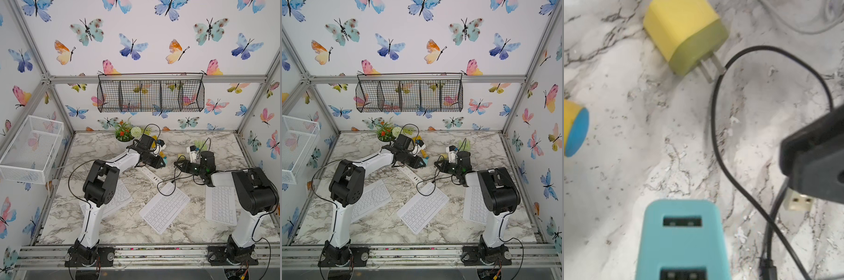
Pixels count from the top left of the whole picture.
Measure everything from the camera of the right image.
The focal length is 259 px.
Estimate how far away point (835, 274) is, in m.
0.212
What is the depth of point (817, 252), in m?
0.209
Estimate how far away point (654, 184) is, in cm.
16.8
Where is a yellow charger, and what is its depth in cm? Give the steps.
Pixel: (682, 26)
Endpoints: (660, 52), (716, 13)
Size in the image = √((716 - 660)² + (52 - 13)²) = 68 px
Actual size ≈ 4.5 cm
Depth = focal length · actual size / size in the image = 259 · 4.5 / 68 = 17.1 cm
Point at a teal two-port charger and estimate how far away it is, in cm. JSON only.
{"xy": [682, 267], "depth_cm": 7.1}
